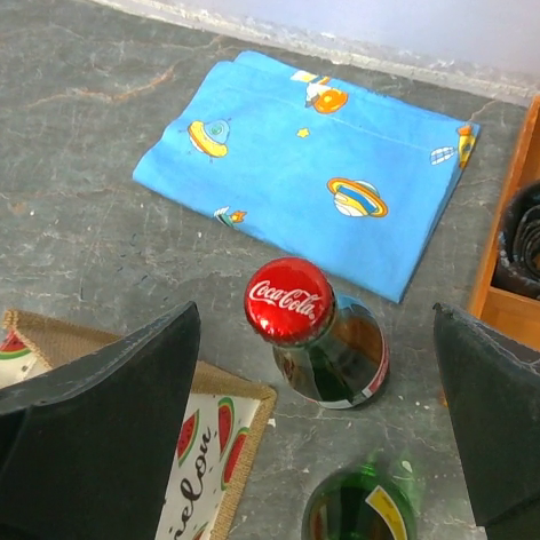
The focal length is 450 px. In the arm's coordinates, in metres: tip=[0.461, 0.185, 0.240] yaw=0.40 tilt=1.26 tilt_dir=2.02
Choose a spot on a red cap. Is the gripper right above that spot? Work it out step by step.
Red cap: pixel (288, 296)
Spot straight below the gripper: (314, 317)
Offset right in the picture ≈ -0.006 m
Offset up in the picture ≈ 0.001 m
Picture right, in the arm's axes = (cos(yaw), sin(yaw)) = (cos(0.40), sin(0.40)) = (0.921, 0.389)
Picture up, in the arm's axes = (-sin(yaw), cos(yaw)) = (-0.389, 0.921)
Move = offset right × picture right + offset up × picture up = -0.006 × (0.921, 0.389) + 0.001 × (-0.389, 0.921) = (-0.006, -0.001) m
Target = tip + move = (0.461, 0.185) + (-0.006, -0.001) = (0.455, 0.184) m
Distance to move = √((-0.006)² + (-0.001)²) = 0.006 m
Lined up (within 0.02 m)? 0.006 < 0.02, so yes
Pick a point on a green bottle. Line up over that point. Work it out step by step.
Green bottle: pixel (364, 502)
Spot straight below the gripper: (314, 317)
Offset right in the picture ≈ 0.009 m
Offset up in the picture ≈ -0.069 m
Picture right, in the arm's axes = (cos(yaw), sin(yaw)) = (cos(0.40), sin(0.40)) = (0.921, 0.389)
Picture up, in the arm's axes = (-sin(yaw), cos(yaw)) = (-0.389, 0.921)
Move = offset right × picture right + offset up × picture up = 0.009 × (0.921, 0.389) + (-0.069) × (-0.389, 0.921) = (0.035, -0.060) m
Target = tip + move = (0.461, 0.185) + (0.035, -0.060) = (0.496, 0.125) m
Distance to move = √(0.035² + (-0.060)²) = 0.069 m
Lined up before moving (within 0.02 m)? 0.069 ≥ 0.02, so no
